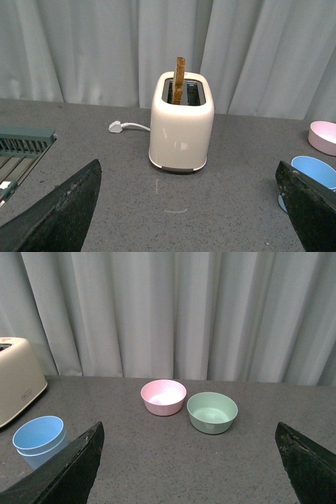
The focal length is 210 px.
how about the blue cups seen at (40, 440), is it farther than 21 inches from the camera
No.
Give me the range from the camera to pixel (31, 338). Roughly is fine.
25 inches.
How do pixel (131, 321) and pixel (4, 384) compare, which is closer to the camera?
Pixel (4, 384).
From the camera, how far is pixel (125, 413)? Roughly is fine.
22 inches.
At what distance from the camera does pixel (75, 469) appear? Roughly is fine.
3 inches.
Camera-to-pixel (257, 400) range? Roughly is fine.
24 inches.
Next, the distance between pixel (257, 400) and the blue cups seen at (40, 440). Roughly is fine.
21 inches.
Camera distance of pixel (25, 384)? Roughly is fine.
22 inches.
